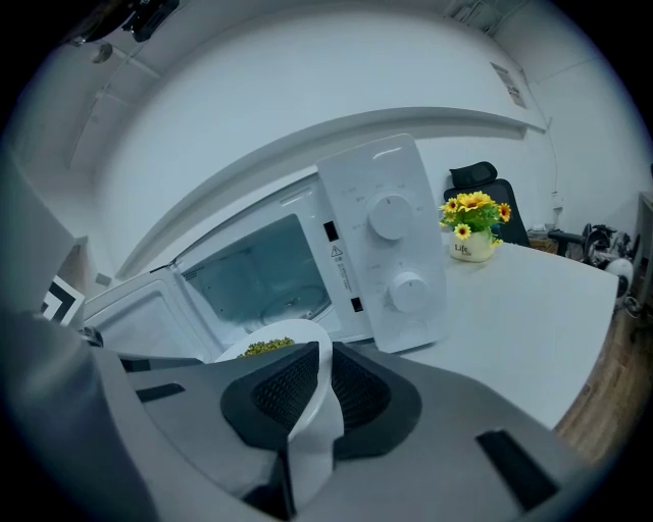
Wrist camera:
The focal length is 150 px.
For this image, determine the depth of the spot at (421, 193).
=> 119 millimeters
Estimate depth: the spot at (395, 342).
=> 172 millimeters
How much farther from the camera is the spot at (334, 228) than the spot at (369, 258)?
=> 28 millimeters
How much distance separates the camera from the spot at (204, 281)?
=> 292 millimeters
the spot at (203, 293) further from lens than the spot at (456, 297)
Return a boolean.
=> true
